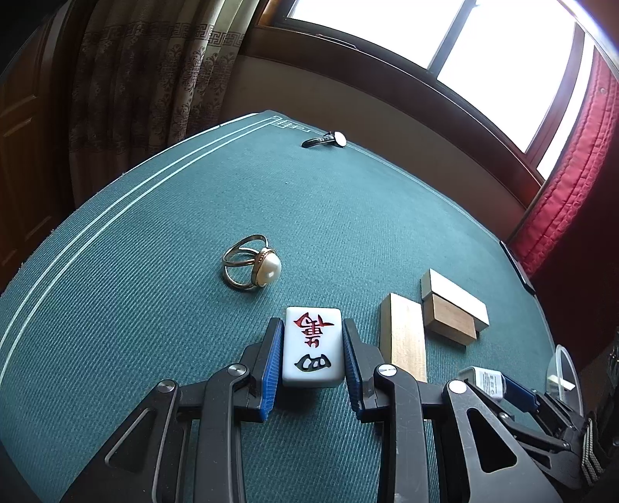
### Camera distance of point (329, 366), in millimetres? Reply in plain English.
Looking through the camera, point (329, 366) is about 100 millimetres away.

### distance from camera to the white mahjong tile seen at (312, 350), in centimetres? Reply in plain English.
Relative to the camera, the white mahjong tile seen at (312, 350) sits at a depth of 10.5 centimetres.

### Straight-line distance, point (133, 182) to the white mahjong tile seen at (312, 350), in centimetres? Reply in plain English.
In the real scene, point (133, 182) and the white mahjong tile seen at (312, 350) are separated by 20.7 centimetres, point to point.

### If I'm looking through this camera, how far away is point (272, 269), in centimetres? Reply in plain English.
Seen from the camera, point (272, 269) lies at a depth of 13.8 centimetres.

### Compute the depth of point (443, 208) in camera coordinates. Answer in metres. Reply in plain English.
Point (443, 208) lies at roughly 0.411 metres from the camera.

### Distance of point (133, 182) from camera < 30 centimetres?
yes

